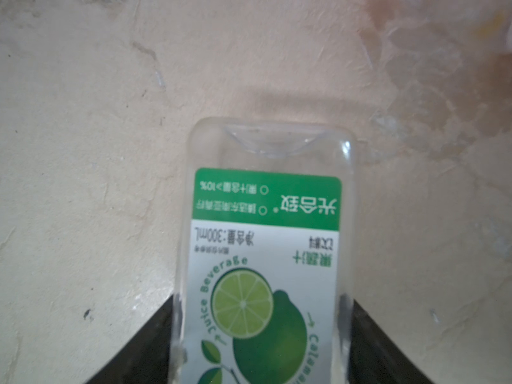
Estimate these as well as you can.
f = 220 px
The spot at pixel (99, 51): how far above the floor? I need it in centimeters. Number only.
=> 0.0
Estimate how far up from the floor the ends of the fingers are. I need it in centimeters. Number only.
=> 2.2
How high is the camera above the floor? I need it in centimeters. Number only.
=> 11.7
